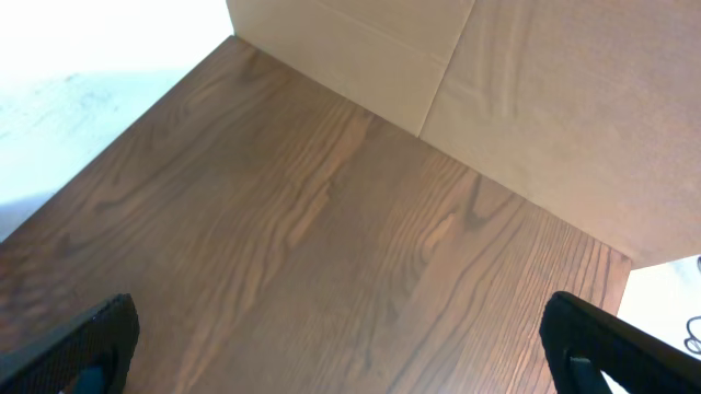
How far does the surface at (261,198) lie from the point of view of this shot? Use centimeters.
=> 55.9 centimeters
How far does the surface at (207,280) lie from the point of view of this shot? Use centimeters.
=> 50.6 centimeters
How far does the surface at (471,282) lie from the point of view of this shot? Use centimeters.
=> 52.2 centimeters
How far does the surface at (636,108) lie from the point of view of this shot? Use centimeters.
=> 35.6 centimeters
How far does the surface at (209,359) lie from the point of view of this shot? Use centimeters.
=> 46.6 centimeters
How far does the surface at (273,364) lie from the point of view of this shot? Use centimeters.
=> 46.6 centimeters
